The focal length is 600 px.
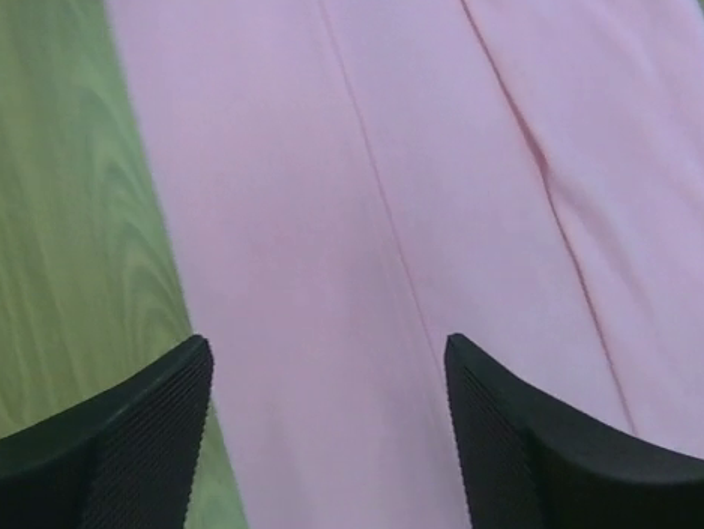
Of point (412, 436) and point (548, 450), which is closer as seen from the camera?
point (548, 450)

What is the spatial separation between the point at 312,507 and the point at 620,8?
0.254 m

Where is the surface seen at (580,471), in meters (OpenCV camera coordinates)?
(0.026, 0.024, 0.068)

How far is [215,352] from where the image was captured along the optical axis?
0.865 feet

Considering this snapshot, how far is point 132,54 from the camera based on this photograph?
269mm

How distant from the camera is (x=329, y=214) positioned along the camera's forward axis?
0.862ft

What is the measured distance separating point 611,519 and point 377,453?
0.690ft

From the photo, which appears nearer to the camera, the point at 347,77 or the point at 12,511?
the point at 12,511

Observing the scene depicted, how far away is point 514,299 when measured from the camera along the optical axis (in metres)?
0.259

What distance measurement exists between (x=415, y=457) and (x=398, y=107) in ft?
0.503

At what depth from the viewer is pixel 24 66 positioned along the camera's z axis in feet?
0.895

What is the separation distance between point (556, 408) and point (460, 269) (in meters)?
0.165

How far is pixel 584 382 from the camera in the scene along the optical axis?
0.256 m

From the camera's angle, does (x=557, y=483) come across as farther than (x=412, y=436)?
No

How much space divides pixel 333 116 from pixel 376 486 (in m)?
0.164

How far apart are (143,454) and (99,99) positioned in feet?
0.707

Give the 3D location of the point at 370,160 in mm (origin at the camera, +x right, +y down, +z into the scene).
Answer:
(8, -46, 262)

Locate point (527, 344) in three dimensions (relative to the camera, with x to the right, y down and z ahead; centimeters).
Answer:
(7.6, 3.5, 25.8)

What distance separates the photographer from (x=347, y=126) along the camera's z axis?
263 mm

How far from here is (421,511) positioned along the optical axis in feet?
0.844

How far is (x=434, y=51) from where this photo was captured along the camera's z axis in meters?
0.261
